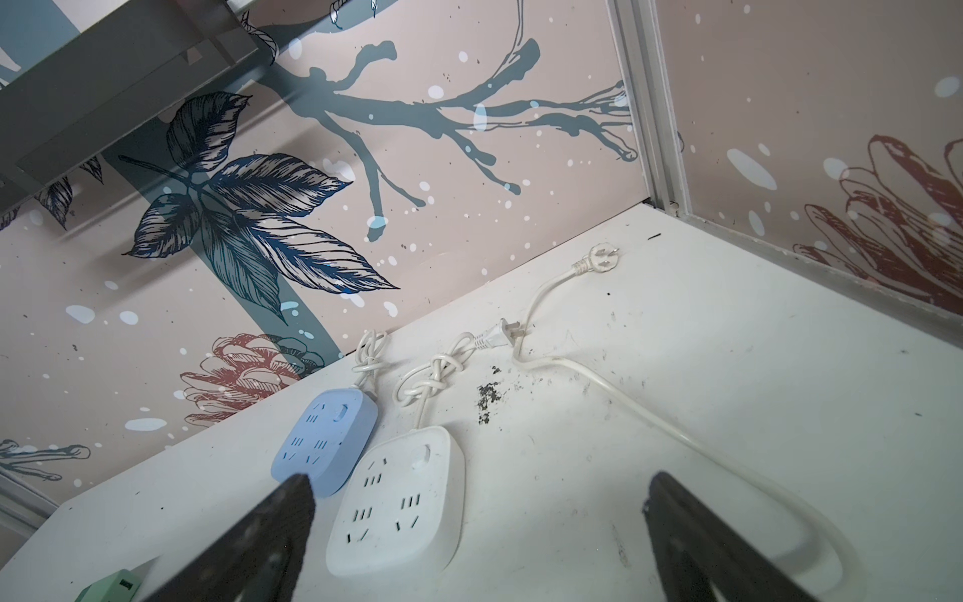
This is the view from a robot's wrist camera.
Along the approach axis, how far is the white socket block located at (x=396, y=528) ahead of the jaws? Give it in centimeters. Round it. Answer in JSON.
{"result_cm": 8}
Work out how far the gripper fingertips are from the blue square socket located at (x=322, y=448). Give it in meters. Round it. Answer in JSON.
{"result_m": 0.30}
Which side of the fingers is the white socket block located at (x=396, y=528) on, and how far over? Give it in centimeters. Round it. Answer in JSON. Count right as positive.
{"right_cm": -6}
